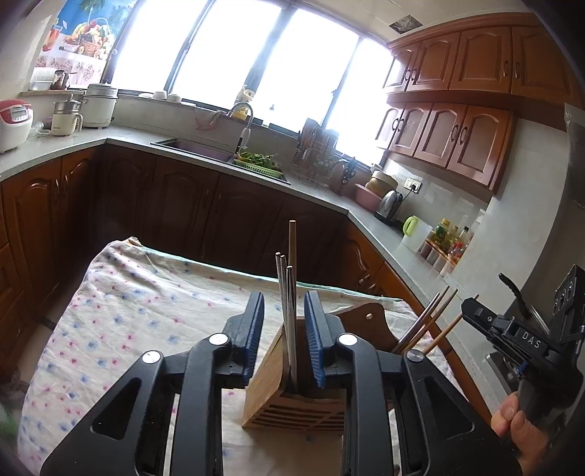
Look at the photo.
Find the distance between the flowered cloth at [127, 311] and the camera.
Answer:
264 mm.
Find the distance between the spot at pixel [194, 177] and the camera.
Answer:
1042 mm.
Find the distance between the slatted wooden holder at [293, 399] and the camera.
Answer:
148 mm.
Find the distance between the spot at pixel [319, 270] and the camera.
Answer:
1342 mm.
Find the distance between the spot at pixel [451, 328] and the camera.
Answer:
170 mm.
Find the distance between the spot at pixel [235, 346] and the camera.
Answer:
79 mm.
